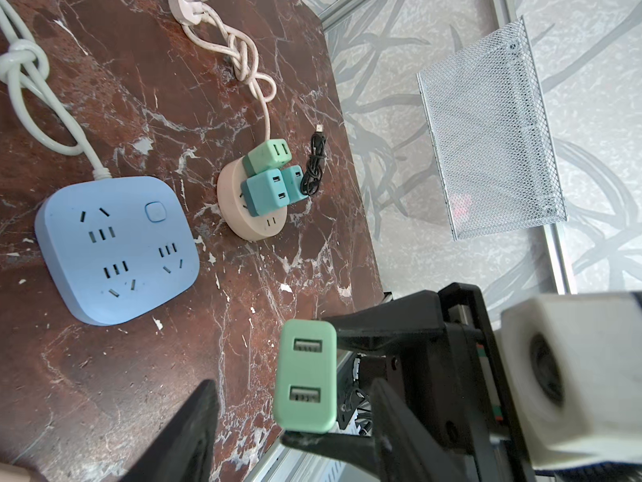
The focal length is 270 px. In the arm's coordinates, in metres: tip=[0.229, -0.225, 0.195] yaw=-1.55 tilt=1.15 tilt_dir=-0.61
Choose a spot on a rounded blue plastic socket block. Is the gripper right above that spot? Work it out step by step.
Rounded blue plastic socket block: pixel (116, 250)
Spot straight below the gripper: (89, 374)
Offset right in the image ≈ -0.012 m (as if seen from straight overhead; perspective puts the point's pixel right of the landing spot)
Offset up in the image ≈ 0.079 m
Image right, in the arm's axes = (cos(yaw), sin(yaw)) = (cos(-1.55), sin(-1.55)) = (0.021, -1.000)
Image up, in the arm's axes = (-sin(yaw), cos(yaw)) = (1.000, 0.021)
Move = offset right × image right + offset up × image up = -0.012 × (0.021, -1.000) + 0.079 × (1.000, 0.021) = (0.079, 0.014) m
New position = tip + move = (0.229, -0.225) + (0.079, 0.014) = (0.308, -0.211) m
Distance to move = √(0.079² + 0.014²) = 0.080 m
Lined up (within 0.02 m)? 0.080 ≥ 0.02, so no
